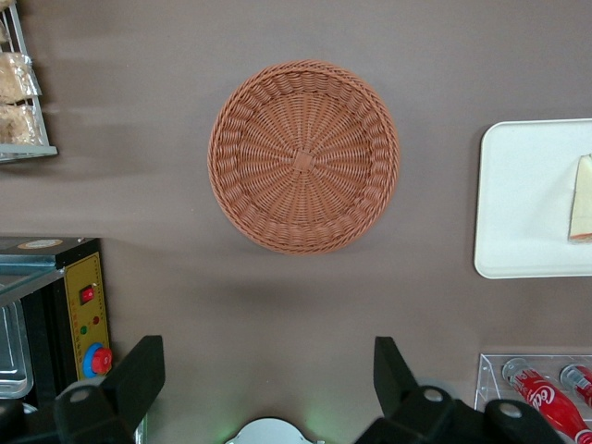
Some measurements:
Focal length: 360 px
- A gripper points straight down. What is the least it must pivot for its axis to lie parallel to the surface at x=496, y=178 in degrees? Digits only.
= 89
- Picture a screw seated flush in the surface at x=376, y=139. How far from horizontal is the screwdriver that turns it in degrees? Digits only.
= 32
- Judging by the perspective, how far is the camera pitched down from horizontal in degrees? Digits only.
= 79
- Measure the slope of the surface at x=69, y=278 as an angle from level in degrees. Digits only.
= 90
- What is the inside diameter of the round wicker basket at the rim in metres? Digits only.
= 0.28
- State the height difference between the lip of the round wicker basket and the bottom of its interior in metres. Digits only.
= 0.05
